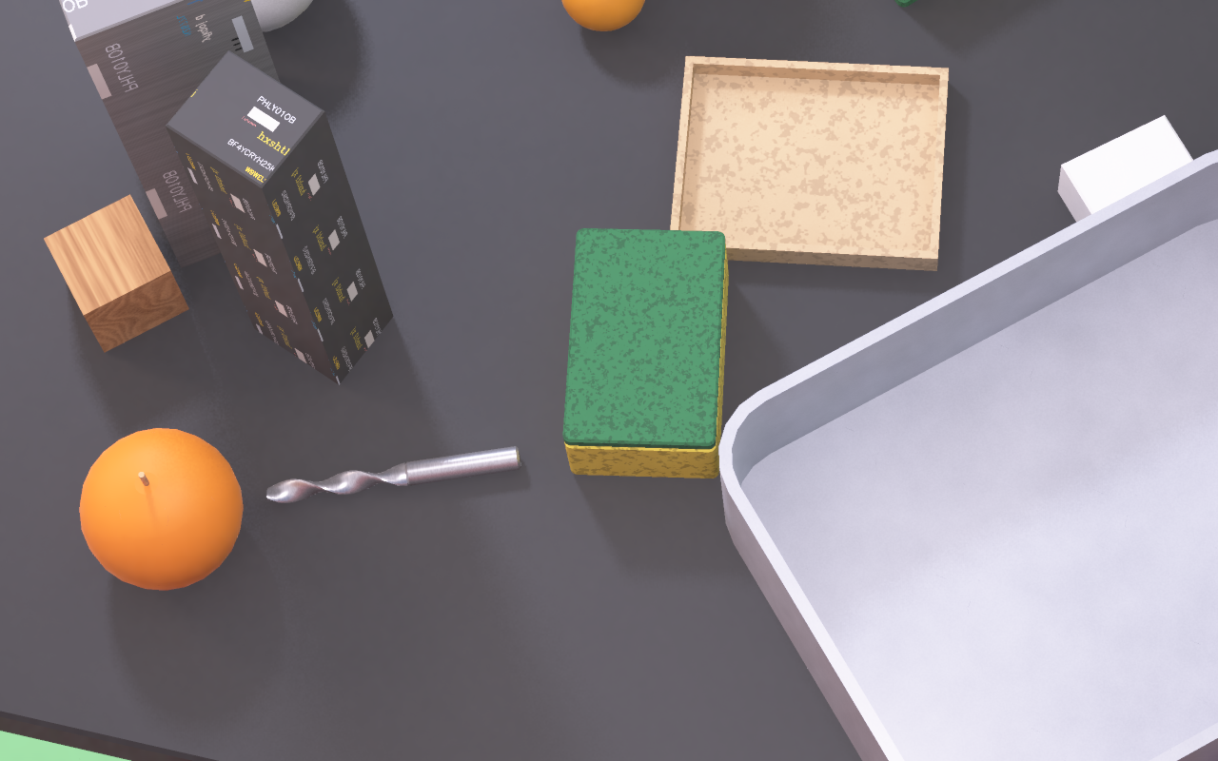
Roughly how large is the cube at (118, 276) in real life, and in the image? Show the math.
True size ≈ 5.6 cm
Edges: (87, 216), (146, 330)
Size in the image = √((146 - 87)² + (330 - 216)²) = 128 px
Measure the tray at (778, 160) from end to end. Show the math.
True size ≈ 11.4 cm
Edges: (677, 155), (942, 169)
Size in the image = √((942 - 677)² + (169 - 155)²) = 265 px
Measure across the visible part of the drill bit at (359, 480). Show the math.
True size ≈ 10.8 cm
Edges: (266, 494), (520, 457)
Size in the image = √((520 - 266)² + (494 - 457)²) = 257 px
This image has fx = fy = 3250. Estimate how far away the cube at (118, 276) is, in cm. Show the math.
Depth = focal length · true size / size in the image = 3250 · 5.6 / 128 = 142.2 cm
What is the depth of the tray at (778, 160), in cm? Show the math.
Depth = focal length · true size / size in the image = 3250 · 11.4 / 265 = 139.8 cm
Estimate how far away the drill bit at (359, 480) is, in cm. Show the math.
Depth = focal length · true size / size in the image = 3250 · 10.8 / 257 = 136.6 cm
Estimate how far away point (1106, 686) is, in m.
1.311
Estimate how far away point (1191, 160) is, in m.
1.369
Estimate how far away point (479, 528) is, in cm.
135.9
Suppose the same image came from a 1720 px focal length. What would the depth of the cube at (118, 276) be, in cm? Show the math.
Depth = focal length · true size / size in the image = 1720 · 5.6 / 128 = 75.2 cm
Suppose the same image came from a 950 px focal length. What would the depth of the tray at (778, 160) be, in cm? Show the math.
Depth = focal length · true size / size in the image = 950 · 11.4 / 265 = 40.9 cm
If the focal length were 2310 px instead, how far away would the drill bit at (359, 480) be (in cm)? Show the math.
Depth = focal length · true size / size in the image = 2310 · 10.8 / 257 = 97.1 cm
